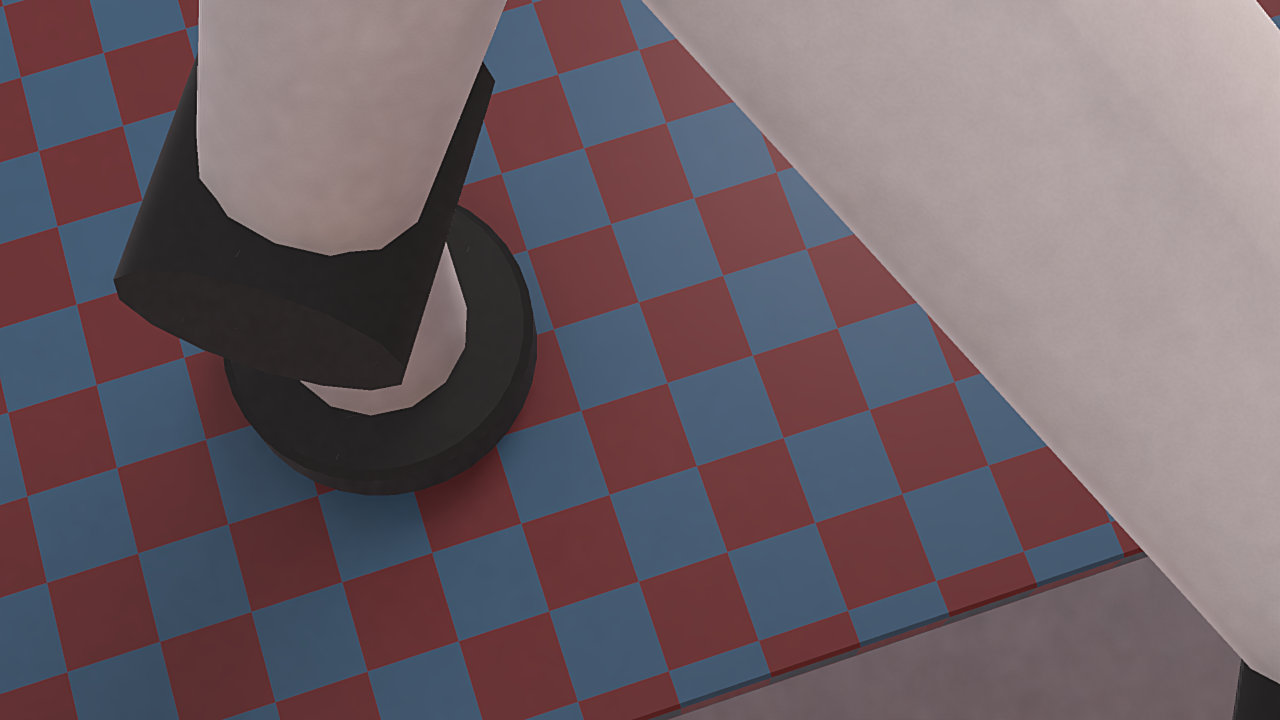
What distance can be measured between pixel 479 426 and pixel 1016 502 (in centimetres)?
24.6

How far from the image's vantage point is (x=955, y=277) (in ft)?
1.022

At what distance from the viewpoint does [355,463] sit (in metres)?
0.768

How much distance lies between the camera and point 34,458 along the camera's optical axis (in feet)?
2.648

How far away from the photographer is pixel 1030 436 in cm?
80.4

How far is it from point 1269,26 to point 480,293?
52.1cm

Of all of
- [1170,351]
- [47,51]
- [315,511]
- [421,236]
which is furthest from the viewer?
[47,51]

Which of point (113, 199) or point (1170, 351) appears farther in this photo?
point (113, 199)

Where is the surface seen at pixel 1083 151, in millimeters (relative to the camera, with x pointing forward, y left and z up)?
(289, -73, 34)

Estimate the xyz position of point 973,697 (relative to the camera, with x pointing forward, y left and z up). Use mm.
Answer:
(1495, -285, -288)

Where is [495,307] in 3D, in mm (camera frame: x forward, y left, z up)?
(790, 65, 24)

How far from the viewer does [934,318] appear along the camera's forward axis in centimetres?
33.7

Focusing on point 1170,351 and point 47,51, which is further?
point 47,51

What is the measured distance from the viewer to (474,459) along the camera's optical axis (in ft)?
2.603

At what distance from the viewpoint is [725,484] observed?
0.799 m

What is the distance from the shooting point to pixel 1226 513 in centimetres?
31.8

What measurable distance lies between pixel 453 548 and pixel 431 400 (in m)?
0.069

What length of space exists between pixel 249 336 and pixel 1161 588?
1.091 metres

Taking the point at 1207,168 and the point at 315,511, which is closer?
the point at 1207,168

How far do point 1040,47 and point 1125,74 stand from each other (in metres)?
0.015

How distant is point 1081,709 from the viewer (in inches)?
58.68

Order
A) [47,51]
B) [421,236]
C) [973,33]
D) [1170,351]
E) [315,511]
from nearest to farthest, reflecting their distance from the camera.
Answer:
[973,33] < [1170,351] < [421,236] < [315,511] < [47,51]

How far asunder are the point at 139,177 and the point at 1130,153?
0.651m
